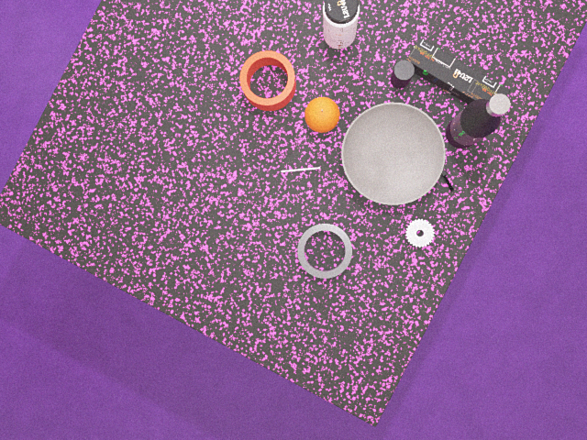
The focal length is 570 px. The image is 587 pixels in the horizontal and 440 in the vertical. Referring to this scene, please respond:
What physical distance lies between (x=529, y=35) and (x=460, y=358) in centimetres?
100.8

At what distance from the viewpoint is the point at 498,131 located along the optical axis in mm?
1056

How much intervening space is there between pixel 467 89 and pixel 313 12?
0.324 meters

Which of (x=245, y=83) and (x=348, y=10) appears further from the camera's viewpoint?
(x=245, y=83)

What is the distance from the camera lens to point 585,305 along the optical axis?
1698 millimetres

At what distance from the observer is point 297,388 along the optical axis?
1.738 m

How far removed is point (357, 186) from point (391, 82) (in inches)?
8.34

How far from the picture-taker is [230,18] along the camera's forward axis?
109.0cm

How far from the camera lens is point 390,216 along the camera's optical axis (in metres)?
1.062

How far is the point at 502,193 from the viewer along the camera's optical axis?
1721 mm

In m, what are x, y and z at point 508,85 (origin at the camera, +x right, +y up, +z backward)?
(0.400, 0.250, -1.057)

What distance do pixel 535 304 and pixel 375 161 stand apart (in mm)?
934

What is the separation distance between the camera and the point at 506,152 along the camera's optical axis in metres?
1.054

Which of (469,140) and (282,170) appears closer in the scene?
(469,140)

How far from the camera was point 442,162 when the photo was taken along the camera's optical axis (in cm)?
101.6

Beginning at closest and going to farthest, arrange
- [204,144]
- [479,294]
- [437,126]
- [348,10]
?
[348,10] < [437,126] < [204,144] < [479,294]

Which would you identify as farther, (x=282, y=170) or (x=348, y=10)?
(x=282, y=170)

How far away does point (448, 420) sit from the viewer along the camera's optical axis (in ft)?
5.611

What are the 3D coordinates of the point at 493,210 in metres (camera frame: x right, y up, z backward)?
(0.606, 0.029, -1.721)

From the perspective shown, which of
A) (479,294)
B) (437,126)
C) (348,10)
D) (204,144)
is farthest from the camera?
(479,294)

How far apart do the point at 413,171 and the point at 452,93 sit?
0.529 ft

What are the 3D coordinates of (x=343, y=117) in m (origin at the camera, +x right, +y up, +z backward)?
(0.094, 0.193, -1.072)

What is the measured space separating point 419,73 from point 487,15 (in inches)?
6.73
